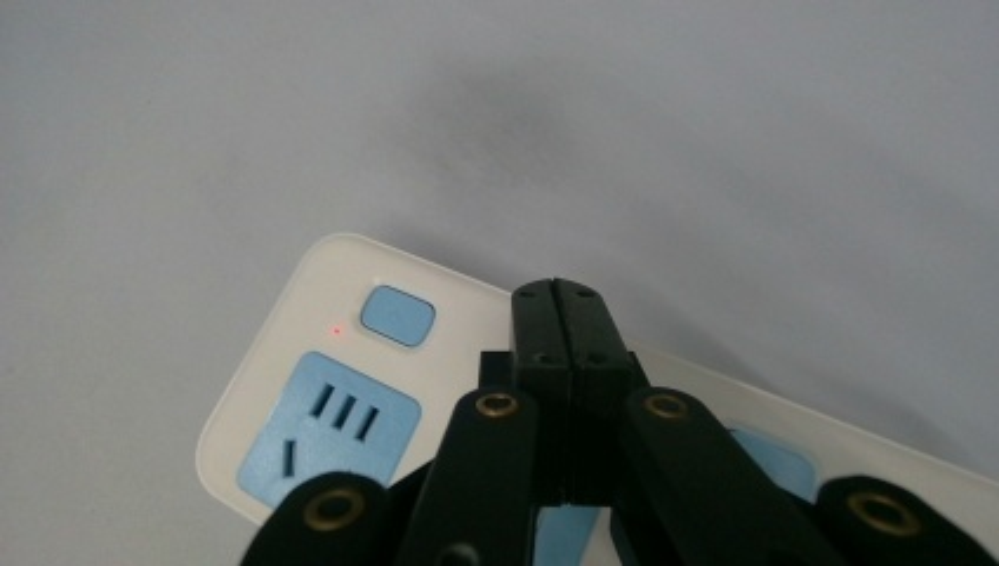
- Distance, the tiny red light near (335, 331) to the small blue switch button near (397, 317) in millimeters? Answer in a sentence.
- The small blue switch button near (397, 317) lies at a distance from the tiny red light near (335, 331) of about 16 mm.
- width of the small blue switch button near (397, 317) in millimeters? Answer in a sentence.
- The span of the small blue switch button near (397, 317) from edge to edge is 12 mm.
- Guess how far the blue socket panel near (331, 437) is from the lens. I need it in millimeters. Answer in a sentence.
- The estimated depth of the blue socket panel near (331, 437) from the camera is 115 mm.
